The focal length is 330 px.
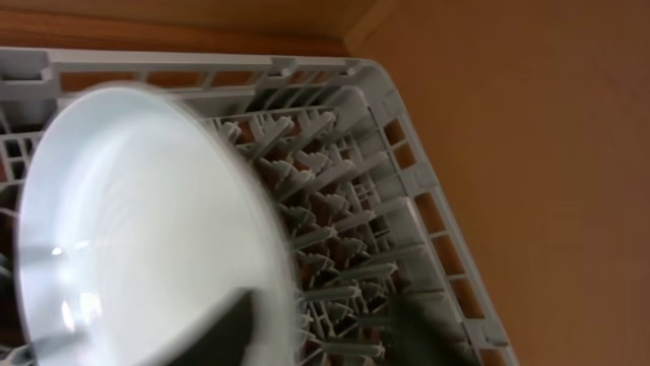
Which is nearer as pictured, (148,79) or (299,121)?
(148,79)

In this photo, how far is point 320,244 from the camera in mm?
359

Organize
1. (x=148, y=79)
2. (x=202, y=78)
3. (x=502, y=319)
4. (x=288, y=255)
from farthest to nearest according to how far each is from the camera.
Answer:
(x=502, y=319) → (x=288, y=255) → (x=202, y=78) → (x=148, y=79)

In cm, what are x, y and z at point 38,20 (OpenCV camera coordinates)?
(-25.4, -14.4, 29.2)

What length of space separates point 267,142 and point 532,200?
0.911ft

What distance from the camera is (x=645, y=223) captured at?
0.28 m

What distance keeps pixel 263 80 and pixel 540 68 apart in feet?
0.88

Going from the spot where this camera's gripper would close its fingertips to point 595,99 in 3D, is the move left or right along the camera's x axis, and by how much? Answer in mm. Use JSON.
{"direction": "right", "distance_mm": 242}

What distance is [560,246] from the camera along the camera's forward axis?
33.1 centimetres

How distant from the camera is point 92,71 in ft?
0.73

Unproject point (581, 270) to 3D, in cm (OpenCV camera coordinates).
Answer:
(25.8, 8.8, 32.3)

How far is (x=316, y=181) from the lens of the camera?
37.2cm

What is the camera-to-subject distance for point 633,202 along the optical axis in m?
0.28

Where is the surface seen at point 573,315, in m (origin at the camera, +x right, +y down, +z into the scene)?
(0.261, 0.138, 0.338)

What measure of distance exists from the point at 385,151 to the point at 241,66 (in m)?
0.20

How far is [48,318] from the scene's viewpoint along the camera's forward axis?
201mm

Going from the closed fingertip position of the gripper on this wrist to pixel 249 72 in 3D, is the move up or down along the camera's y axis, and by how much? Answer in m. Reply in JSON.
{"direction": "up", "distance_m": 0.137}

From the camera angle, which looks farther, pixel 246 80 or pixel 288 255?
pixel 288 255

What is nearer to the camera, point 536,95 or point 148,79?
point 148,79

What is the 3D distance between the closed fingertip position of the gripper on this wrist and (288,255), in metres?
0.25

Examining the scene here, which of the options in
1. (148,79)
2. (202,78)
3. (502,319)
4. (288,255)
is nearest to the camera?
(148,79)

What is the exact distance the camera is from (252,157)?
33.5cm

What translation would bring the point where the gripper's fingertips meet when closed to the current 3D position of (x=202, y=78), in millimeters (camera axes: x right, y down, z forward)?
(-101, -123, 184)

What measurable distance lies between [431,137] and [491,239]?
138mm

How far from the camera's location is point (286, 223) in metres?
0.34

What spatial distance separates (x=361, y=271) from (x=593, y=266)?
226 mm

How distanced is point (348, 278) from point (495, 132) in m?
0.23
